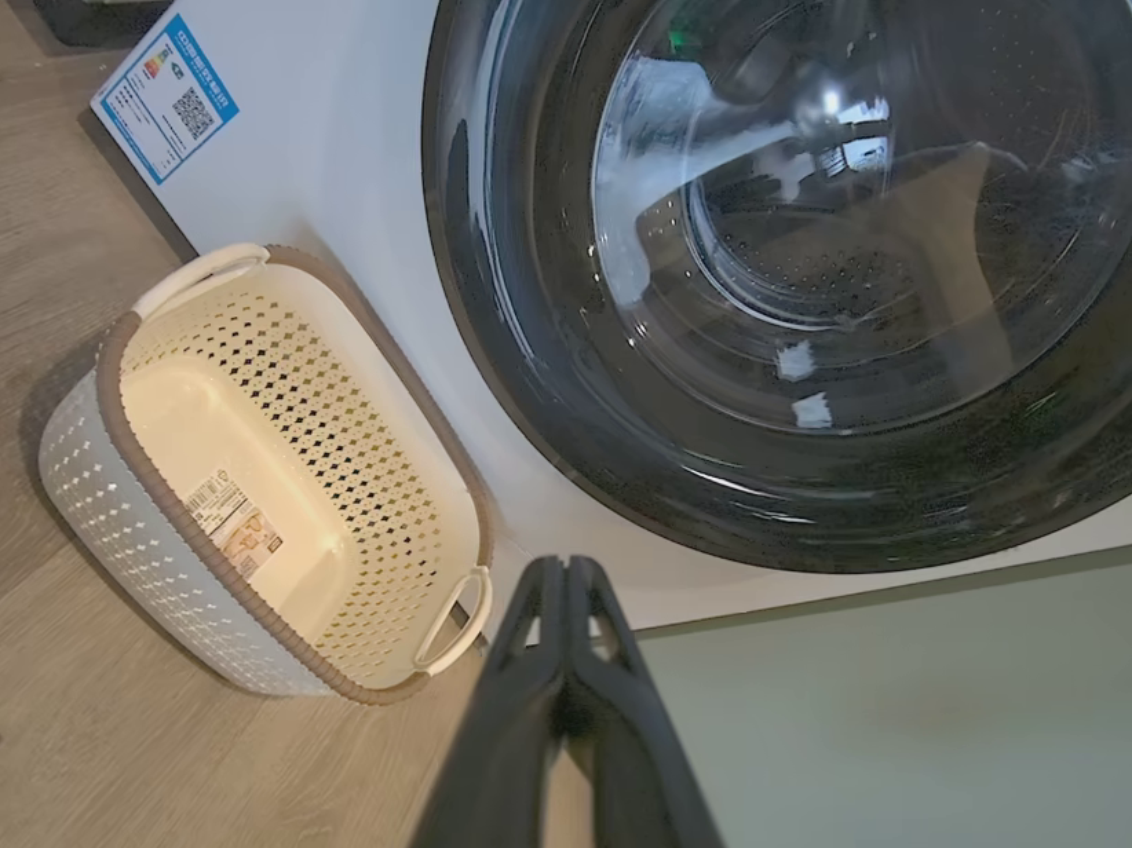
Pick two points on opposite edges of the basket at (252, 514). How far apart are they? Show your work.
Physical size ≈ 25.0 cm
Endpoints: (139, 602), (421, 383)
Size in pixels = √((421 - 139)² + (602 - 383)²) = 357 px
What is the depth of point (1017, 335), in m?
0.385
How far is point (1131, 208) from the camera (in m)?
0.344
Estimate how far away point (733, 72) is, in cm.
37.6
